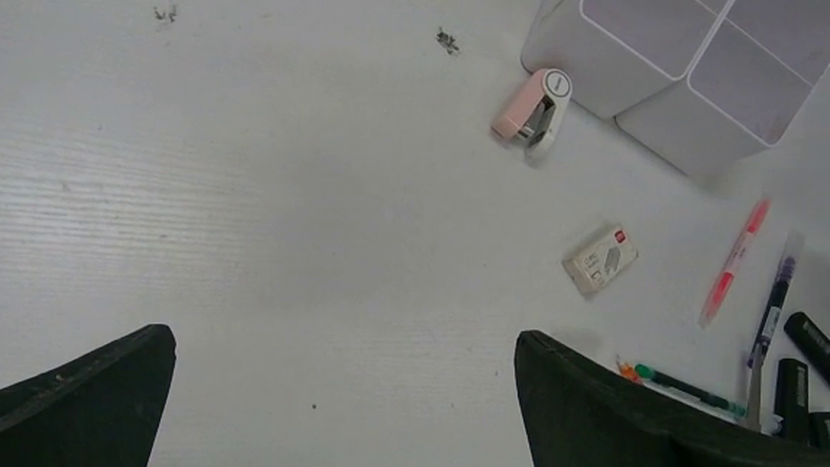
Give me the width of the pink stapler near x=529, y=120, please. 3.7 cm
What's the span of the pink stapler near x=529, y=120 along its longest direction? 5.9 cm
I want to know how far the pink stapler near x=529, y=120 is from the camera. 40.4 cm
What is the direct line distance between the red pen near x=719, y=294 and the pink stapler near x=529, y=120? 22.1 cm
